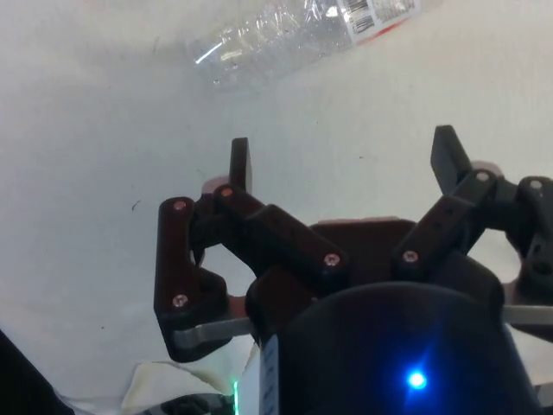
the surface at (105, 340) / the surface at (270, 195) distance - 0.313 m
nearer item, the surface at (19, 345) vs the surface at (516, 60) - the surface at (516, 60)
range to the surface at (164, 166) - 0.489 m
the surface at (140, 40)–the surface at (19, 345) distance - 0.454 m
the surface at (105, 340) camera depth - 0.669 m
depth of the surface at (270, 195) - 0.519 m
